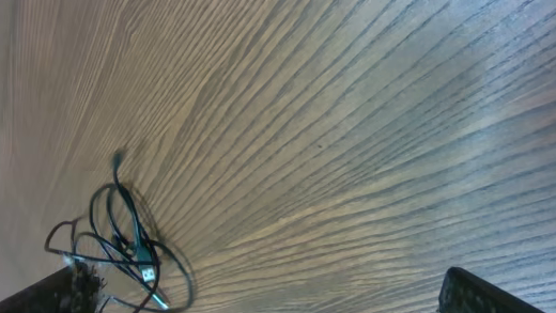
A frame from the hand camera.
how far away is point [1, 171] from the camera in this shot 28.0 inches
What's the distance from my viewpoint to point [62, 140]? 18.5 inches
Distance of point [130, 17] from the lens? 11.6 inches
